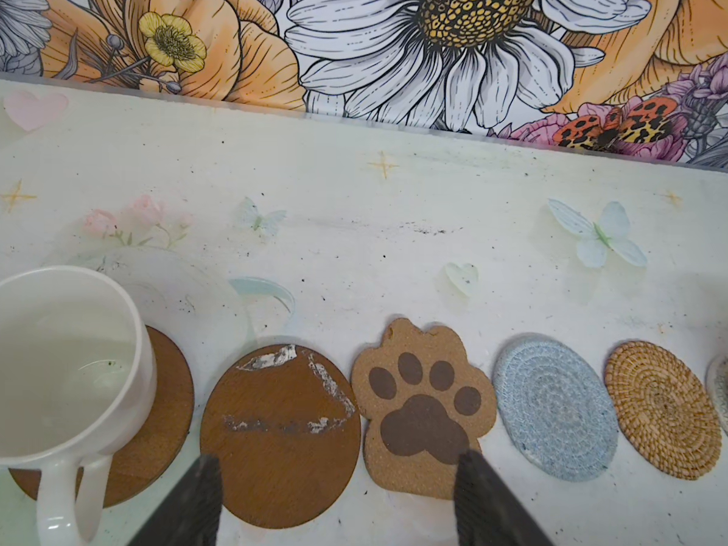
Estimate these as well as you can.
(1) If the grey-blue woven round and the scuffed brown wooden disc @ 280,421 got mixed up and traded places, where would the scuffed brown wooden disc sit relative to the grey-blue woven round afterward, right or left?
a. right
b. left
Solution: a. right
(2) To keep a napkin apart from the end brown wooden disc coaster @ 146,457, which side of the photo, left or right, should it be placed on?
a. right
b. left
Solution: a. right
(3) Which edge of the grey-blue woven round, left or right as the camera sees it, should a person grab to hold it at the end farthest from the gripper?
a. right
b. left
Solution: a. right
